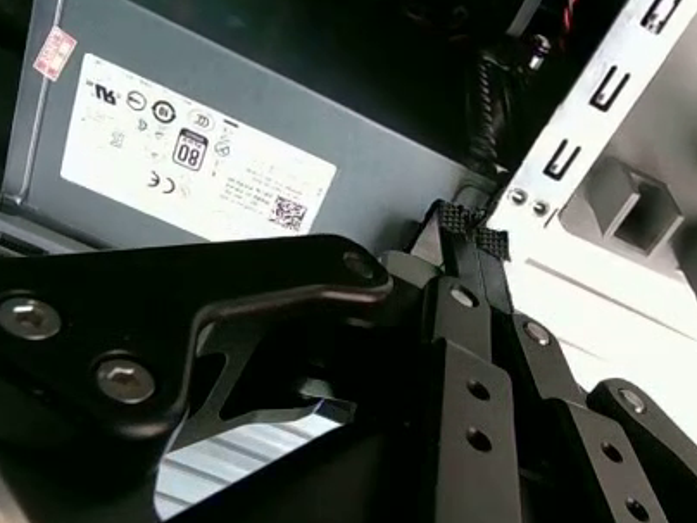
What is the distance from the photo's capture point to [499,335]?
125 millimetres

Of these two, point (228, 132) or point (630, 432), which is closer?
point (630, 432)

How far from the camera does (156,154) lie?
8.47 inches

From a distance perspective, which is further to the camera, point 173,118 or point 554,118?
point 173,118

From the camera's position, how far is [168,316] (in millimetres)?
85

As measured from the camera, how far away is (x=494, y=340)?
12.6 cm

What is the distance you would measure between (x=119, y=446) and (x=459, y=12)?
285 mm

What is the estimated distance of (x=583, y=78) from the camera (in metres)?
0.17

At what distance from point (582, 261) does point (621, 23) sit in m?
0.24

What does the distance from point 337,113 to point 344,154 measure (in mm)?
13

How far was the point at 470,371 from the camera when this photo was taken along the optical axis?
9.6 centimetres

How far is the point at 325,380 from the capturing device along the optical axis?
0.11 m

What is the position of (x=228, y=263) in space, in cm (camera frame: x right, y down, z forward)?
(-1.7, 0.0, 10.1)

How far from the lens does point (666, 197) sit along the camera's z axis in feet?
1.09

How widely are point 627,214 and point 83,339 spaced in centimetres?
32.3

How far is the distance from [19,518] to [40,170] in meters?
0.18

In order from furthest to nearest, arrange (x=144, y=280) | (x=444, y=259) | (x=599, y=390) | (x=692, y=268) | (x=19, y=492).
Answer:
(x=692, y=268), (x=444, y=259), (x=599, y=390), (x=144, y=280), (x=19, y=492)

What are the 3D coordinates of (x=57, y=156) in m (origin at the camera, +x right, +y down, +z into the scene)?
(-0.089, -0.032, 0.220)

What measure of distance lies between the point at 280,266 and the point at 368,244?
4.57 inches

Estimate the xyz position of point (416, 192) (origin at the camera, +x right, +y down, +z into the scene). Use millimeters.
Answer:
(21, -21, 209)

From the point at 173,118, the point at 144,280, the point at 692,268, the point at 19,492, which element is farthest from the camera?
the point at 692,268

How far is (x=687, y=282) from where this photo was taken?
0.38 m

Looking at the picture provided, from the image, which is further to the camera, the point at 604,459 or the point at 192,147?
the point at 192,147
